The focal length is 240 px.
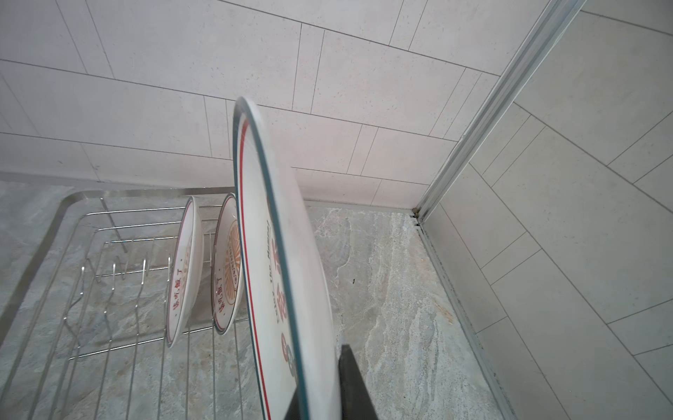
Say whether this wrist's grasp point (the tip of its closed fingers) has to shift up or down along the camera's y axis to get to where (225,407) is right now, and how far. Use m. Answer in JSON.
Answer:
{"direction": "down", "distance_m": 0.172}

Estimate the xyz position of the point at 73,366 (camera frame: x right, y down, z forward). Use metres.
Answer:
(-0.322, 0.169, 0.302)

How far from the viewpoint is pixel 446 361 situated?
414 mm

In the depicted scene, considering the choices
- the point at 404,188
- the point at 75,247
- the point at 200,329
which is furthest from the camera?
the point at 404,188

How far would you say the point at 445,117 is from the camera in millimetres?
510

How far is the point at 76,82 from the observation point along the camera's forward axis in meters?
0.390

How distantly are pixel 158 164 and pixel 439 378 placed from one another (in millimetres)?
672

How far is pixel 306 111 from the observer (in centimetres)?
47.0

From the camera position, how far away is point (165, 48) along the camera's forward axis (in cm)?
37.3

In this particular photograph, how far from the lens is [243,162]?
0.510ft

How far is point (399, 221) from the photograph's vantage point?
0.625 meters

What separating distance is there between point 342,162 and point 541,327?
1.555 ft

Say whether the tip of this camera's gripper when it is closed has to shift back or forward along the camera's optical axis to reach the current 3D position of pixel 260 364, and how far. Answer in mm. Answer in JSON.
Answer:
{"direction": "forward", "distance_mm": 87}

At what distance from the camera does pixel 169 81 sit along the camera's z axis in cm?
40.6

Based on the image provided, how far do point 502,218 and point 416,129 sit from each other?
0.809ft

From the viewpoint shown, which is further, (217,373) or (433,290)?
(433,290)

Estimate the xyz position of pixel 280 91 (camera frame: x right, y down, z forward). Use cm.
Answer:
(-8.1, -23.5, 43.7)

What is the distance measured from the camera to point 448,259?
60.3 cm

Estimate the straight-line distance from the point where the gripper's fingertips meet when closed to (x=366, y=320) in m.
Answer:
0.362

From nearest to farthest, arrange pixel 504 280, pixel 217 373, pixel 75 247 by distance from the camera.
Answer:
pixel 217 373, pixel 75 247, pixel 504 280

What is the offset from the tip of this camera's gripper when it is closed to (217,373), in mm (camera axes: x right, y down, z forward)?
(-148, 143, 236)

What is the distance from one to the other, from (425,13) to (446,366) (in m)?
0.551

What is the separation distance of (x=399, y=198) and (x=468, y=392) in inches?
17.01

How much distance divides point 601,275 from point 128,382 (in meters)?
0.659

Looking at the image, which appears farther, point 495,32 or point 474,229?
point 474,229

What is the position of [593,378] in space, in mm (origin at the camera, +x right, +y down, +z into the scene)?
(384, 201, 334)

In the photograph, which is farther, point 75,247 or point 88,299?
point 75,247
